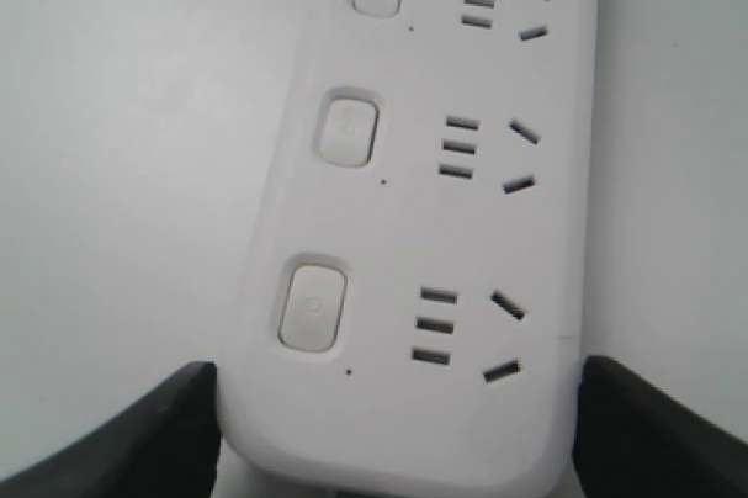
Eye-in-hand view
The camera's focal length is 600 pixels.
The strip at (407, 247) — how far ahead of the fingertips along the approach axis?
15 mm
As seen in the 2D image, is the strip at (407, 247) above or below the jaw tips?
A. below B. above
B
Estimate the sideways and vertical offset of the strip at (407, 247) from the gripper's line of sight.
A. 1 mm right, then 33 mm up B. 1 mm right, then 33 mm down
A
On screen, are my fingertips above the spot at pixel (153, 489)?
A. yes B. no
A
